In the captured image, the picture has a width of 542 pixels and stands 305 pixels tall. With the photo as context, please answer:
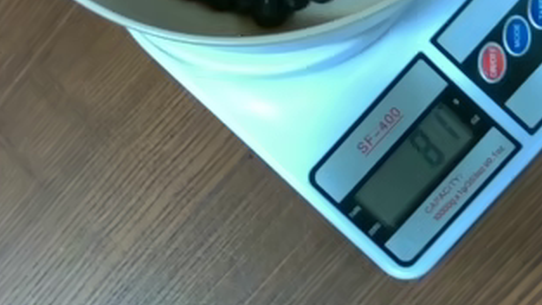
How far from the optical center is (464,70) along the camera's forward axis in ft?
0.72

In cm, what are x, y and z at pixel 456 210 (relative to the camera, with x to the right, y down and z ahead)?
(7.4, 2.3, 21.8)

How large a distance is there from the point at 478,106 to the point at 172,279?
151 mm

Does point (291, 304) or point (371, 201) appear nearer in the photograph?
point (371, 201)

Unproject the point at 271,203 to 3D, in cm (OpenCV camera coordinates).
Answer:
(0.0, 2.3, 24.8)

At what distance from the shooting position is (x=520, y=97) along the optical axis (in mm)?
217

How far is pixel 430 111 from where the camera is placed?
22.0 centimetres

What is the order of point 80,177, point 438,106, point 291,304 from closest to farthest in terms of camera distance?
point 438,106 < point 291,304 < point 80,177

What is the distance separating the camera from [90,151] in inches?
10.40

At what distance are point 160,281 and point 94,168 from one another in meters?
0.06

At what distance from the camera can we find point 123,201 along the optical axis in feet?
0.85

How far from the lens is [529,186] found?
0.755ft

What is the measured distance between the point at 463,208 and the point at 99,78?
0.17m

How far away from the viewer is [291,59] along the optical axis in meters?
0.21

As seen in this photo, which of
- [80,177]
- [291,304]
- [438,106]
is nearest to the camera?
[438,106]

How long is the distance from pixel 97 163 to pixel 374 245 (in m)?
0.13

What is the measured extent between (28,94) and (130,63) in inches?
2.03

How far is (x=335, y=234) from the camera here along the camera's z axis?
24.2cm

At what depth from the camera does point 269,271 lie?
245 mm

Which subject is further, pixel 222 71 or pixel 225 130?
pixel 225 130

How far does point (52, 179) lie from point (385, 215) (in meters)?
0.15

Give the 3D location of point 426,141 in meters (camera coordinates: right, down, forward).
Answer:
(0.062, -0.004, 0.220)

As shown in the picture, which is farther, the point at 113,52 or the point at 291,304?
the point at 113,52
